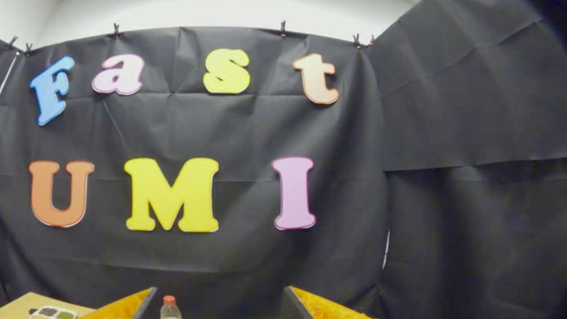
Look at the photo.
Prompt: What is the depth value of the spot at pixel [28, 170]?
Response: 65.9 centimeters.

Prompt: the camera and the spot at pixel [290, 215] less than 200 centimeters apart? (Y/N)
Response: Y.

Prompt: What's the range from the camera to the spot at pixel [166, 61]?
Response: 92.7 centimeters.

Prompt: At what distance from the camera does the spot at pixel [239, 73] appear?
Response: 99.8 centimeters.

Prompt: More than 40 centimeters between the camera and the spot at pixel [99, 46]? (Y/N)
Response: Y.

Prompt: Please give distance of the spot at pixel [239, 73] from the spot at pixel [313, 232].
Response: 80.3 centimeters.

